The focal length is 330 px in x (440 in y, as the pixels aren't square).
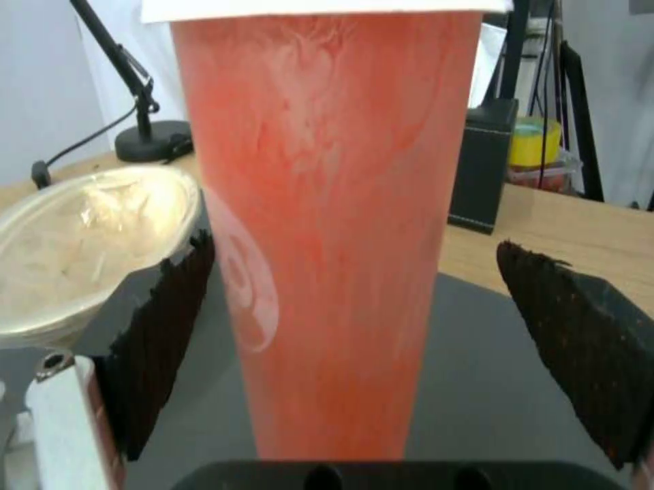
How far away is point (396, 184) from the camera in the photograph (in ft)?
0.218

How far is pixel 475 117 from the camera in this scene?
0.352m

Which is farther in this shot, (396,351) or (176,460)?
(176,460)

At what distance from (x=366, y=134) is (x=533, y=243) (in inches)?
13.95

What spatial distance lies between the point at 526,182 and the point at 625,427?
652mm

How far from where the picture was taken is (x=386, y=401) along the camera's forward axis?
9.5cm

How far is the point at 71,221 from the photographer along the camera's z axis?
0.980 ft

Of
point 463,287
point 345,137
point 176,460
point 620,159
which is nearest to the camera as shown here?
point 345,137

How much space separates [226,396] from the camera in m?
0.225

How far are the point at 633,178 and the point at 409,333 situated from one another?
8.757 ft

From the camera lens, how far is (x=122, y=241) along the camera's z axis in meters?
0.317

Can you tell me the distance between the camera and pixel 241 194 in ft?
0.236

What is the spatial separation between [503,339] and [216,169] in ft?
0.802

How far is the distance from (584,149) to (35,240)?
2131mm

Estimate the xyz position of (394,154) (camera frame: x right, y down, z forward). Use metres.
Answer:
(0.013, -0.013, 0.063)

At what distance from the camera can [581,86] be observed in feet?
5.264

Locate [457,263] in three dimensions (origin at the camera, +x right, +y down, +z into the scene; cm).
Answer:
(12.8, 1.4, 32.8)

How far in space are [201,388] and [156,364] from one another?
6.39 inches

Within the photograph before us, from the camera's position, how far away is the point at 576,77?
5.423 feet

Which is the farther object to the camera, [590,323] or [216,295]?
[216,295]

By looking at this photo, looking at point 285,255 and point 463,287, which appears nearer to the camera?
point 285,255

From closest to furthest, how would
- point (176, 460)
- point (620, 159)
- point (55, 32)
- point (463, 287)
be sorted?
point (176, 460) < point (463, 287) < point (55, 32) < point (620, 159)

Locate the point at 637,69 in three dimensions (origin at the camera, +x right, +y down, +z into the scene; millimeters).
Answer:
(1748, -750, 1857)
